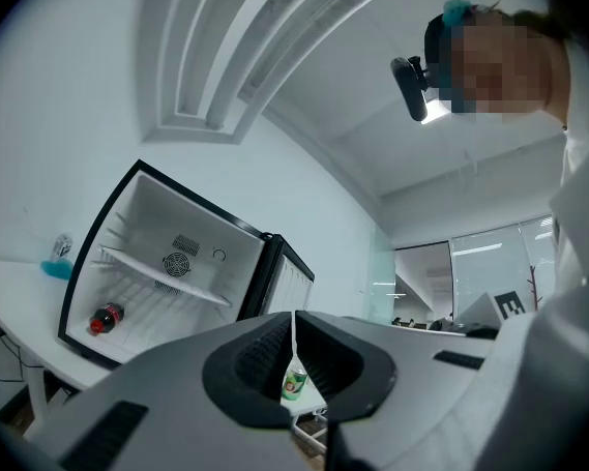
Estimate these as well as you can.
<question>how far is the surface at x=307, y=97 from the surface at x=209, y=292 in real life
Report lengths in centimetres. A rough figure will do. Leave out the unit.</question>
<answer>211</answer>
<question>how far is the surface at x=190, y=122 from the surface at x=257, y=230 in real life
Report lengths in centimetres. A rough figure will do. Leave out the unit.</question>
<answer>109</answer>
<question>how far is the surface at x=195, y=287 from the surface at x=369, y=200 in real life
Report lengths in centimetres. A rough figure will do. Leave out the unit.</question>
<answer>256</answer>
